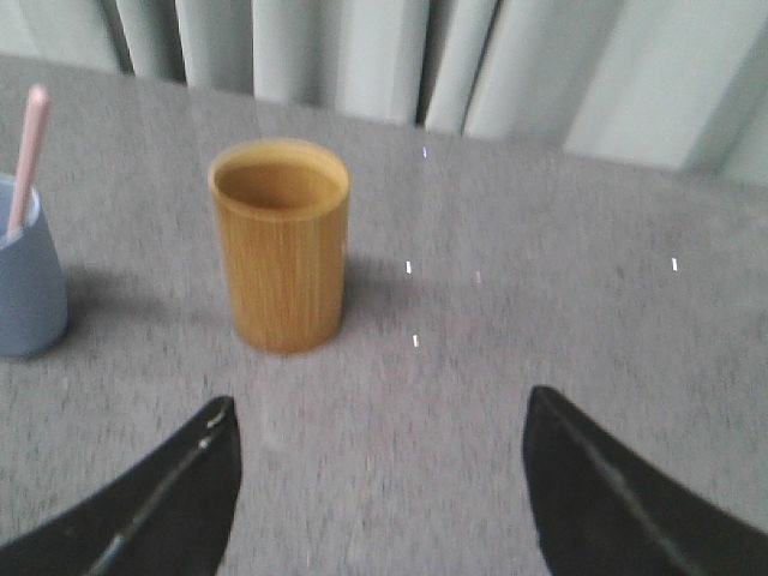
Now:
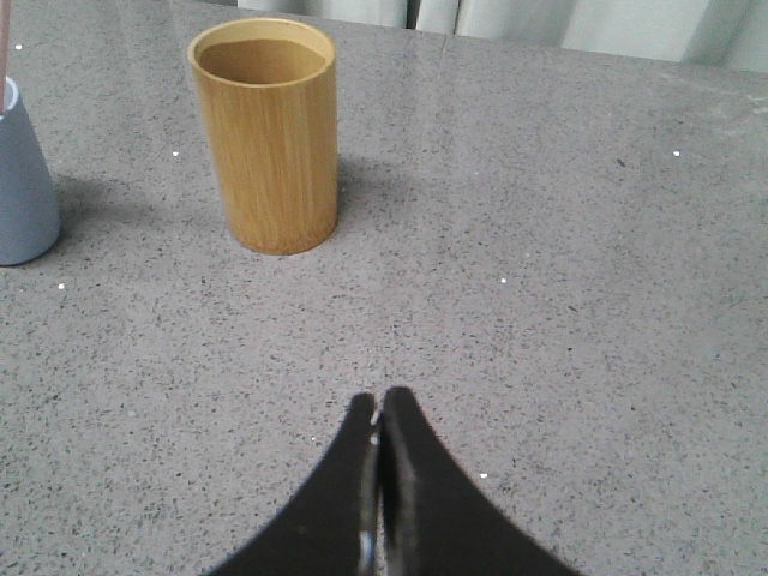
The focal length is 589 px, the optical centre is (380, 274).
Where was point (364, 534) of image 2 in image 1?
on the gripper
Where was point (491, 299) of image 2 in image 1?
[490, 410]
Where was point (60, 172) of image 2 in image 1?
[71, 261]
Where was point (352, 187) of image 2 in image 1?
[356, 285]
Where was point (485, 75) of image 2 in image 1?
[489, 176]
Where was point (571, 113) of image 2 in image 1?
[572, 218]
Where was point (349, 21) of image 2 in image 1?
[361, 116]
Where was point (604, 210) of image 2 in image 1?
[603, 321]
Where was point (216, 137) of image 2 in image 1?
[229, 248]
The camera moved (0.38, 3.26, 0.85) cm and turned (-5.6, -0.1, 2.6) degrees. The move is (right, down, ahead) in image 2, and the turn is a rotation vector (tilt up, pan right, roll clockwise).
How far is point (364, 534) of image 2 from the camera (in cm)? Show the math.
In image 1: it moves with the camera, so can't triangulate
Depth by eye ≈ 7.0 cm
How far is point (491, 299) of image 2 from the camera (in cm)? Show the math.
In image 1: (490, 410)
Lens distortion: small
Corrected for the turn = (490, 410) rotated by (5.6, 0.1, -2.6) degrees = (494, 346)
Shift in y = 346 - 299 = 47 px
Pixels from centre = 346 - 274 = 72 px
Depth = (focal length · move down - pixels from centre · move ahead) / shift = (589 · 3.26 - 72 · 0.85) / 47 = (1920.14 - 61.2) / 47 = 1858.94 / 47 = 39.6 cm
